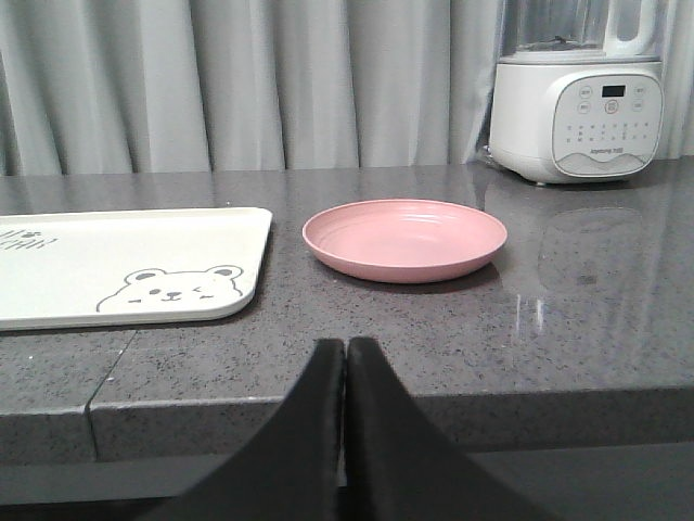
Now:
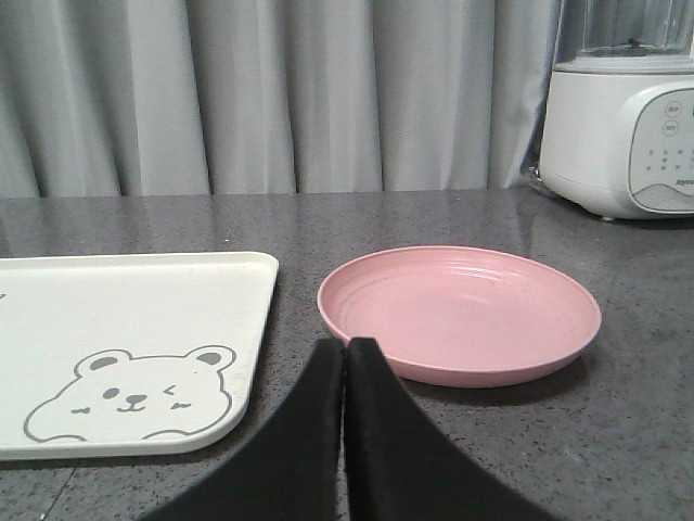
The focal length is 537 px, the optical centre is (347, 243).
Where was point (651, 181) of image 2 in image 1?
[570, 151]
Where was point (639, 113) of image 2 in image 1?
[558, 95]
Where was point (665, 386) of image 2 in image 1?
[548, 282]
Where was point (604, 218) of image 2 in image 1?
[537, 184]
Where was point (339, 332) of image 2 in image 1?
[320, 250]
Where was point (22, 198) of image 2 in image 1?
[47, 175]
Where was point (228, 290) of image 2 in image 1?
[233, 234]
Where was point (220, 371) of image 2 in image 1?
[232, 279]
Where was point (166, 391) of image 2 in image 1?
[194, 290]
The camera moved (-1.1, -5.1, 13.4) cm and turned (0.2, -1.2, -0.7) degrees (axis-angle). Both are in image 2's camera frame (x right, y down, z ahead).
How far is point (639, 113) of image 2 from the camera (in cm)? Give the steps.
In image 1: (558, 95)
Lens distortion: small
With the camera's turn undone = (558, 95) rotated by (-0.2, 1.2, 0.7) degrees = (573, 98)
Parallax in x = 573 − 639 = -66 px
Pixels from centre = 573 − 347 = 226 px
Depth = (focal length × move right − pixels from centre × move ahead) / parallax = (537 × (-1.1) − 226 × 13.4) / (-66) = (-590.7 − 3028.4) / (-66) = -3619.1 / (-66) = 54.8 cm
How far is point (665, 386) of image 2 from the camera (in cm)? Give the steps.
In image 1: (548, 282)
Lens distortion: small
With the camera's turn undone = (548, 282) rotated by (-0.2, 1.2, 0.7) degrees = (560, 287)
Parallax in x = 560 − 665 = -105 px
Pixels from centre = 560 − 347 = 213 px
Depth = (focal length × move right − pixels from centre × move ahead) / parallax = (537 × (-1.1) − 213 × 13.4) / (-105) = (-590.7 − 2854.2) / (-105) = -3444.9 / (-105) = 32.8 cm
